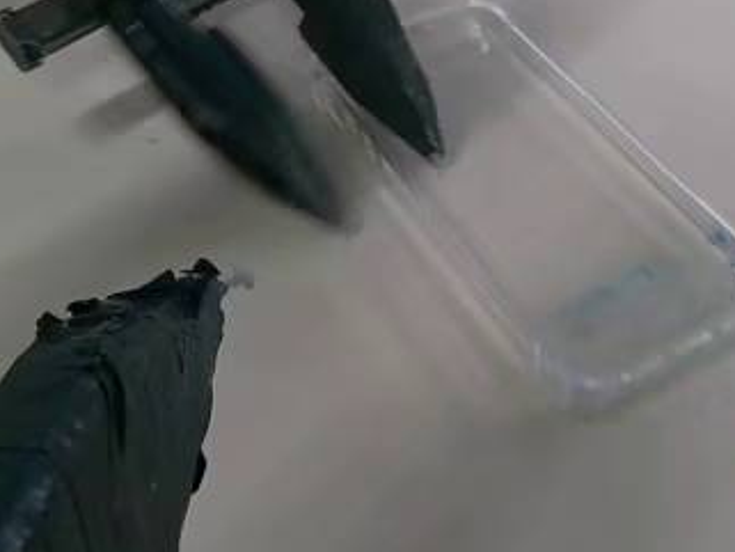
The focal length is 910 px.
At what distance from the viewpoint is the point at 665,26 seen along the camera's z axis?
241 millimetres

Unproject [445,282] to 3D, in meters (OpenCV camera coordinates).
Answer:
(0.016, 0.001, 0.188)

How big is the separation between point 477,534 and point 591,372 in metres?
0.040

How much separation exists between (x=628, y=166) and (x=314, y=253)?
0.076 meters

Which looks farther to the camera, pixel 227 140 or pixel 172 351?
pixel 227 140

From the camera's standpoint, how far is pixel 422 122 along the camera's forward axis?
0.679 ft

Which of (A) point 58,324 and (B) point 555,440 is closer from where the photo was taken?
(A) point 58,324

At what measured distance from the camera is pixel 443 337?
0.589ft

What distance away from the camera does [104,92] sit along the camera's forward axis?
0.748 ft

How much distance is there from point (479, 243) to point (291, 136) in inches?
1.89

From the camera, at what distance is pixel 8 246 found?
0.199 metres

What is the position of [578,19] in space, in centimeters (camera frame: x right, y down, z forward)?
(5.8, -7.0, 24.3)

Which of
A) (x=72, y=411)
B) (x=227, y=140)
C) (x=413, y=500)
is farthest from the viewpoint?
(x=227, y=140)

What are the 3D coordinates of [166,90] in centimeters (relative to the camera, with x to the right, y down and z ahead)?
(-4.5, -4.2, 20.5)

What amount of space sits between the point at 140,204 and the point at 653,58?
134 millimetres

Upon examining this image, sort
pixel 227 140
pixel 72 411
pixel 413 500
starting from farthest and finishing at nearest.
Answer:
pixel 227 140 → pixel 413 500 → pixel 72 411

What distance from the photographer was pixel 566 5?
0.248m

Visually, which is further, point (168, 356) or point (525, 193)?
point (525, 193)

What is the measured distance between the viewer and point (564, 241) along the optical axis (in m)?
0.193

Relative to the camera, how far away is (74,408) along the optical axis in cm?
6.9

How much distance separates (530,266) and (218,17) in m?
0.116

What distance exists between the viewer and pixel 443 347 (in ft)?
0.585

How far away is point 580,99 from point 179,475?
162 mm
